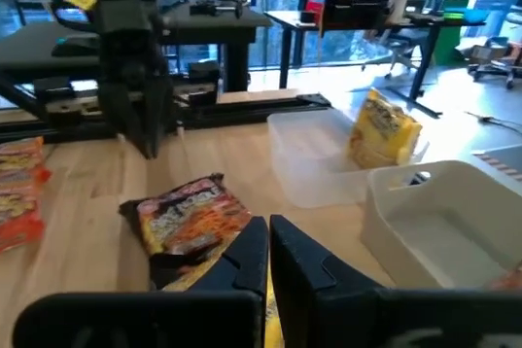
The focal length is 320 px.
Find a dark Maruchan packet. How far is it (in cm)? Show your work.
Location: (188, 221)
Edges: (144, 245), (239, 200)
Size in the image = sqrt((239 - 144)^2 + (245 - 200)^2) = 105 px
Physical size ≈ 12.0 cm
Distance from the camera = focal length * physical size / size in the image = 320 * 12.0 / 105 = 36.6 cm
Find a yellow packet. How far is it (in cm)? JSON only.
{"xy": [386, 129], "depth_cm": 43.2}
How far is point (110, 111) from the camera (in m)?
0.305
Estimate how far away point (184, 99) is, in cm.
36.2
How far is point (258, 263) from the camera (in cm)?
7.0
